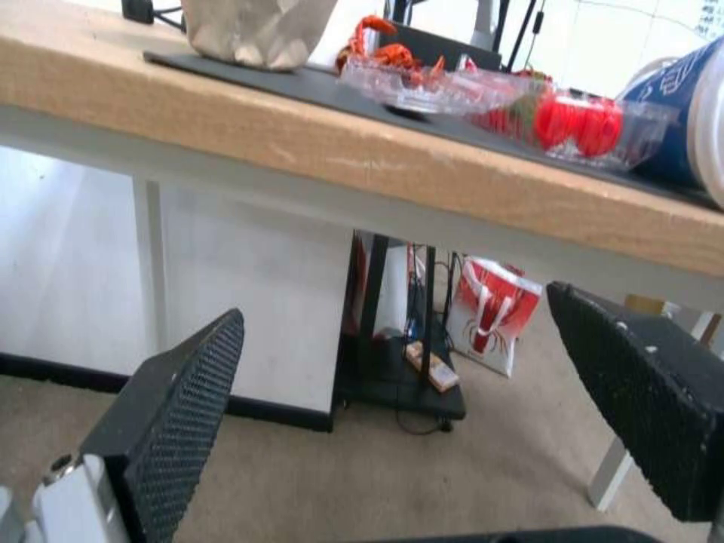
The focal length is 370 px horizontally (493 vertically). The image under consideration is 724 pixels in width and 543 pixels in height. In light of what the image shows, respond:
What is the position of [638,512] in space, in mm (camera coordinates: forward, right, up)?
(1031, 780, -488)

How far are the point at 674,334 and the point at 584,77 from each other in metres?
2.767

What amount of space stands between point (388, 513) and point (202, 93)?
0.882 metres

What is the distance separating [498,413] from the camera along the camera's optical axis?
4.078ft

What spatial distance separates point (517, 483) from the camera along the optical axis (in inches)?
40.94

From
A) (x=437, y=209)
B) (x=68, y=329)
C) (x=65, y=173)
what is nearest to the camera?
(x=437, y=209)

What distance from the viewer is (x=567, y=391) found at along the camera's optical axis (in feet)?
4.703

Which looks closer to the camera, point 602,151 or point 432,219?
point 432,219

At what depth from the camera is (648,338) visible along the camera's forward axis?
0.081 metres

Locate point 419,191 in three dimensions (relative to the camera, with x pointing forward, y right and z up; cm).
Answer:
(16.9, 2.7, 3.1)

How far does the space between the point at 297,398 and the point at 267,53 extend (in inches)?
32.92

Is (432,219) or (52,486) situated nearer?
(52,486)

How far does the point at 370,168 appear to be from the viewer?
0.545ft

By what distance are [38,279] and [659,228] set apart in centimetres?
115.8

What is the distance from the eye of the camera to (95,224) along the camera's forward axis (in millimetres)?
834

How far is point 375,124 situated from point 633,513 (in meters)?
1.253

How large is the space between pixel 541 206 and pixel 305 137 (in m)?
0.111

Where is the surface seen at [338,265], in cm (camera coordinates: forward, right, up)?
(87.9, -5.5, 2.8)

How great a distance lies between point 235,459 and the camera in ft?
2.984

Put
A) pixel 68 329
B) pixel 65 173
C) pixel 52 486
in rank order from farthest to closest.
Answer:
pixel 68 329 > pixel 65 173 > pixel 52 486

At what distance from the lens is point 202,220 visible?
834 mm

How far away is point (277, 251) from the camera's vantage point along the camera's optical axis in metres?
0.863

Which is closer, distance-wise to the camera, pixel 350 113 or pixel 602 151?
pixel 350 113
